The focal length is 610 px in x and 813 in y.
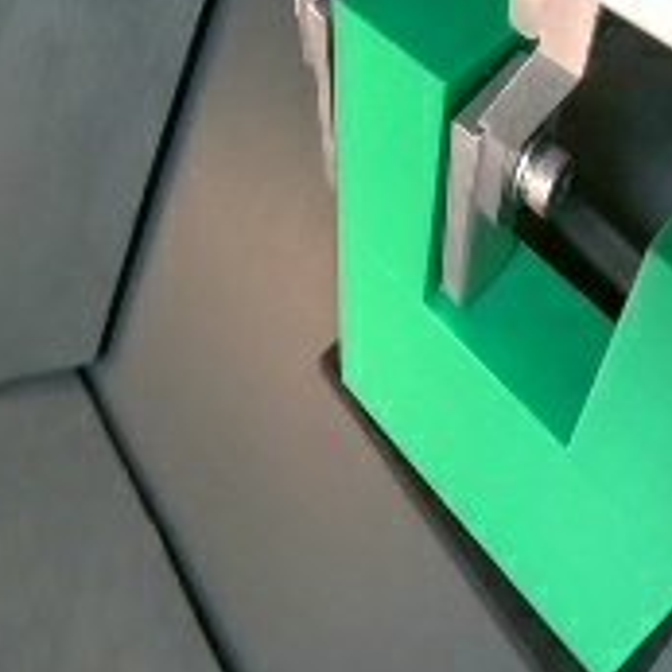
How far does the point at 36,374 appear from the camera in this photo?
377 mm

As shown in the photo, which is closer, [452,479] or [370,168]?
[370,168]

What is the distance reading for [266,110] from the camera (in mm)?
273

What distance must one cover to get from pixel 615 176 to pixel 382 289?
3.31 inches

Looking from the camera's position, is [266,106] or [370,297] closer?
[370,297]

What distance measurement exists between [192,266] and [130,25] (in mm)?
88

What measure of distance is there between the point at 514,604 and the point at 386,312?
0.244 ft

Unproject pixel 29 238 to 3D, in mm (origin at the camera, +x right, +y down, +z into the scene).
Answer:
(-162, -39, 332)

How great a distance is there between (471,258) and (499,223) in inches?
0.46

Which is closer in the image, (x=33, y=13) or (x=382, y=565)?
(x=382, y=565)

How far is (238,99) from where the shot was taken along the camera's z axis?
0.930 ft

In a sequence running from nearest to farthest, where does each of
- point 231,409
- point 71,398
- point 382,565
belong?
1. point 382,565
2. point 231,409
3. point 71,398

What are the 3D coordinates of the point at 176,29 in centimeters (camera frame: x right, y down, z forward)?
(-7.4, -10.8, 28.8)

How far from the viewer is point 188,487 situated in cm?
31.9

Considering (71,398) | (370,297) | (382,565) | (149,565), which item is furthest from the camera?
(71,398)

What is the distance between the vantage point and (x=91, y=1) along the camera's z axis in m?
0.29

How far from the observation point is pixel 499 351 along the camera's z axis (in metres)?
0.13

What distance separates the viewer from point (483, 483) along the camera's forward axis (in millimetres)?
155

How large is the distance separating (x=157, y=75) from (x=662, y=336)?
10.40 inches

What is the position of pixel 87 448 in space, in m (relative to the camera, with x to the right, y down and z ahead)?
(-0.140, 0.048, 0.353)

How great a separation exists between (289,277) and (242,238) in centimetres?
3.2

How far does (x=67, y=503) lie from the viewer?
0.34 meters

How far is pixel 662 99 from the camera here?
0.17 meters
